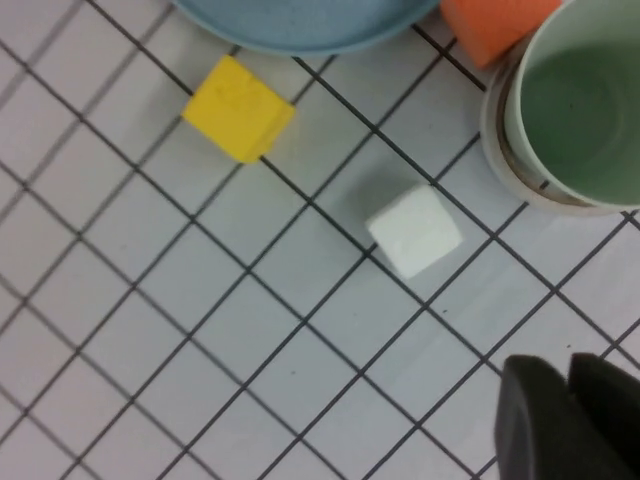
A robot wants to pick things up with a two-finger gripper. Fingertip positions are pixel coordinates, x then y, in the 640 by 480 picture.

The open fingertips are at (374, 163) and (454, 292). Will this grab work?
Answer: Yes

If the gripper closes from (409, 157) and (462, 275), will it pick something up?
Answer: Yes

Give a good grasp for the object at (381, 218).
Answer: [[365, 261], [463, 194]]

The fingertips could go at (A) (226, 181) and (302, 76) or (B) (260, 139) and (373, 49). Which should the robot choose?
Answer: A

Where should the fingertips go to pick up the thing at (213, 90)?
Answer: [[217, 166], [289, 75]]

